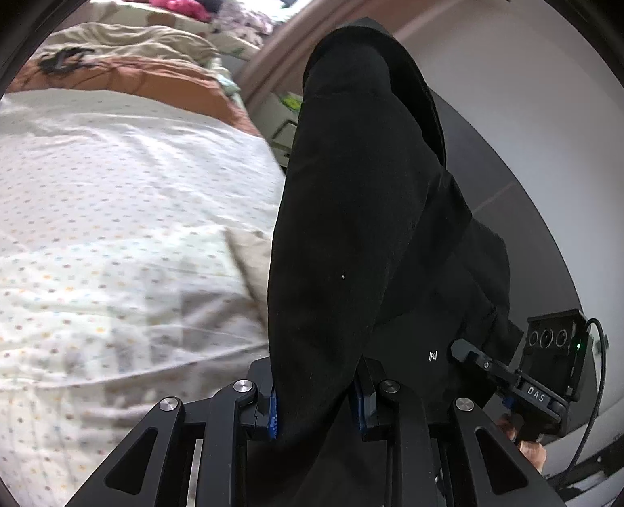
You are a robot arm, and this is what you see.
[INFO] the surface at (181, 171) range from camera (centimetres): 47
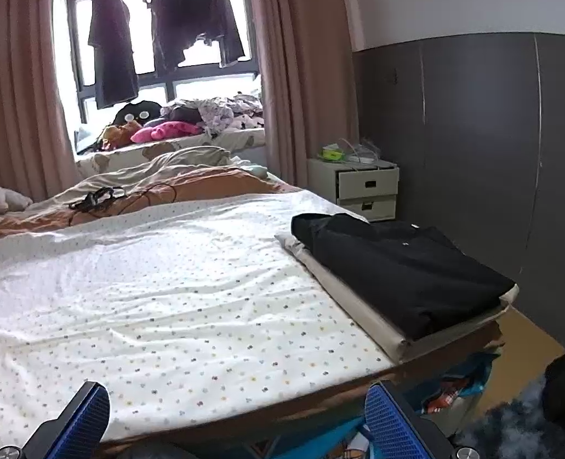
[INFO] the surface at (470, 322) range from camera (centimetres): 44
